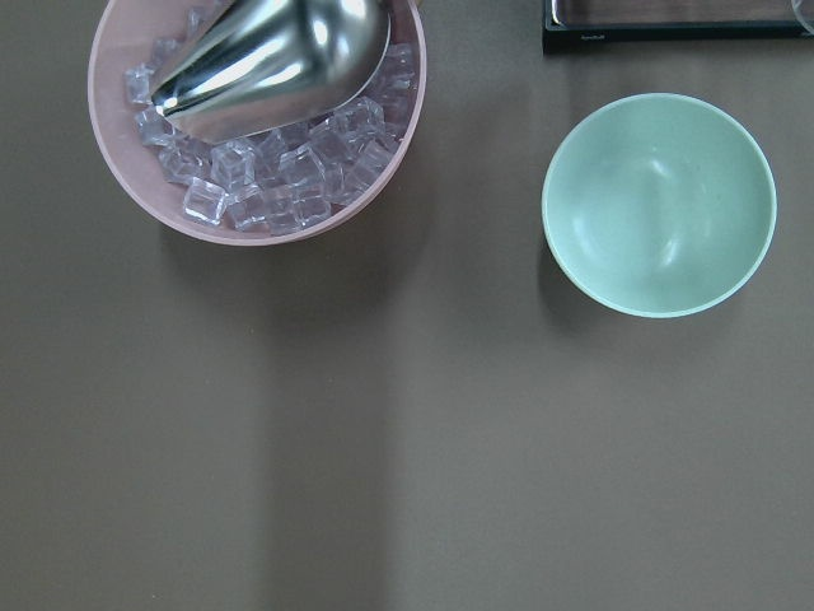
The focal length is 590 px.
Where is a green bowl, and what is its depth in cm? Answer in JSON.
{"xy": [659, 200], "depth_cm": 40.0}
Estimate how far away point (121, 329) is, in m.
0.438
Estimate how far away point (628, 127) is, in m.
0.377
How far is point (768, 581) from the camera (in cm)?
38.8
